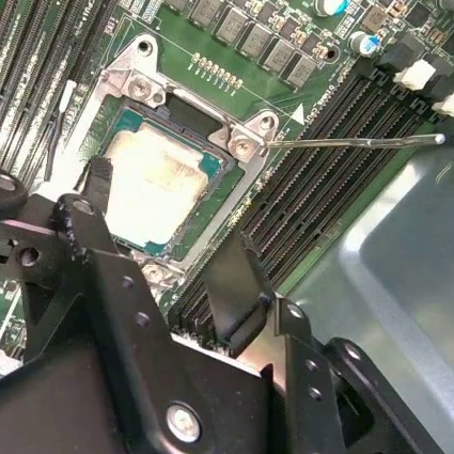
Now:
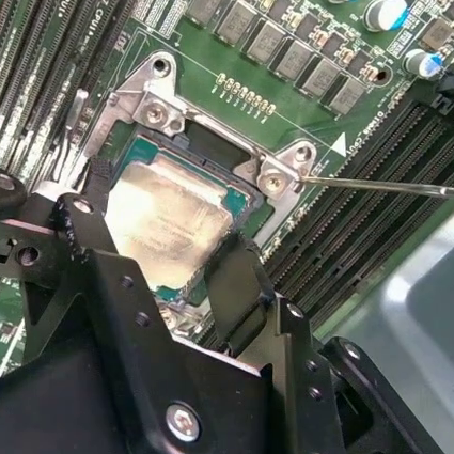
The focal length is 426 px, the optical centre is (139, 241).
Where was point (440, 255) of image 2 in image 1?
[388, 210]
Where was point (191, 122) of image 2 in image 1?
[171, 95]
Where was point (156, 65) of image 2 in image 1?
[140, 46]
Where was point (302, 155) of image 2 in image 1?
[267, 124]
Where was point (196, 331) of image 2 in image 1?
[179, 284]
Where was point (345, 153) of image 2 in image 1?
[303, 121]
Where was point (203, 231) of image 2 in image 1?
[183, 191]
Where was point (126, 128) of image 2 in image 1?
[115, 101]
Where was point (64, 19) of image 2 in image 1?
[62, 7]
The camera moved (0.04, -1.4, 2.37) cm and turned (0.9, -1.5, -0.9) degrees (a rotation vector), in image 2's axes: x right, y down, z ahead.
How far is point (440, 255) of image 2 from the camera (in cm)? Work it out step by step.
Match in image 1: (388, 210)
Lens distortion: small
With the camera's turn undone = (388, 210) rotated by (-0.9, 1.5, 0.9) degrees = (403, 220)
Disparity in x = 403 - 440 = -37 px
Pixels from centre = 403 - 139 = 264 px
Depth = (focal length * move right - pixels from centre * move ahead) / disparity = (426 * 0.04 - 264 * 2.37) / (-37) = (17.04 - 625.68) / (-37) = -608.64 / (-37) = 16.4 cm
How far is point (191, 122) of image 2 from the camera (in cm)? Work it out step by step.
Match in image 1: (171, 95)
Lens distortion: small
With the camera's turn undone = (171, 95) rotated by (-0.9, 1.5, 0.9) degrees = (184, 103)
Disparity in y = 103 - 122 = -19 px
Pixels from centre = 103 - 241 = -138 px
Depth = (focal length * move down - pixels from centre * move ahead) / disparity = (426 * (-1.4) - (-138) * 2.37) / (-19) = (-596.4 - (-327.06)) / (-19) = -269.34 / (-19) = 14.2 cm
